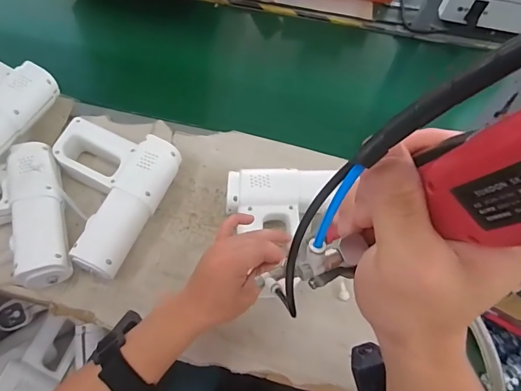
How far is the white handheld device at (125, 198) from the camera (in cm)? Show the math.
Edge pixels: (153, 134), (77, 266)
Physical size ≈ 22.6 cm
Size in the image = sqrt((153 - 77)^2 + (266 - 134)^2) = 152 px
Focal length ≈ 370 px
Depth = focal length * physical size / size in the image = 370 * 22.6 / 152 = 55.0 cm
